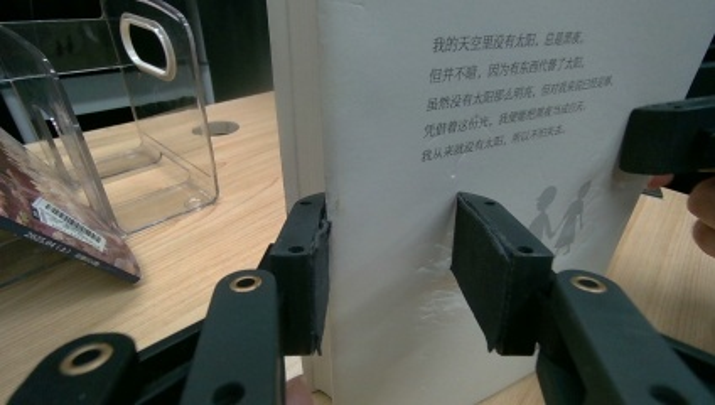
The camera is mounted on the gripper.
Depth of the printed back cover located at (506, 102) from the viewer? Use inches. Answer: 3.7 in.
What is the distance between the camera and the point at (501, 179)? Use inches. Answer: 4.2 in.
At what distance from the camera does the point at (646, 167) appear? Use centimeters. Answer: 13.2 cm.
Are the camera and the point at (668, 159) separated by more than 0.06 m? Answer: Yes.
